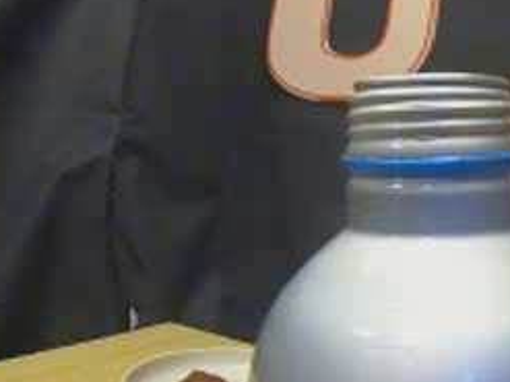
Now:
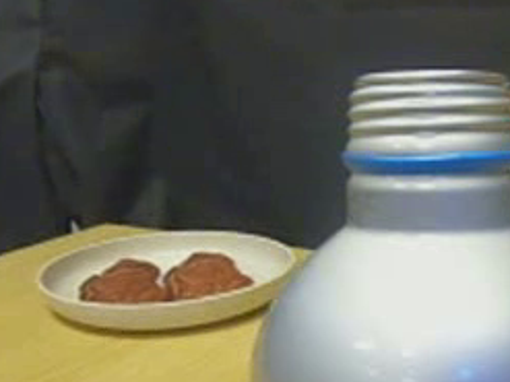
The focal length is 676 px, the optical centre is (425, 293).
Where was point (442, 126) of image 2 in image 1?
moved
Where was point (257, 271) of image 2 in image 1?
out of view
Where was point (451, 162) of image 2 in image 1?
moved
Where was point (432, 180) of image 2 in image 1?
moved
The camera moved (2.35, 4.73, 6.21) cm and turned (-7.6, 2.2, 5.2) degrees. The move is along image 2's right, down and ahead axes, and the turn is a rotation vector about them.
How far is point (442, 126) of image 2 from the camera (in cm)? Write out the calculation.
Match in image 1: it moved, so can't triangulate
Depth ≈ 9.8 cm
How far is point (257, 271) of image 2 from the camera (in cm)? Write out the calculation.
Match in image 1: out of view, so can't triangulate
Depth ≈ 50.5 cm
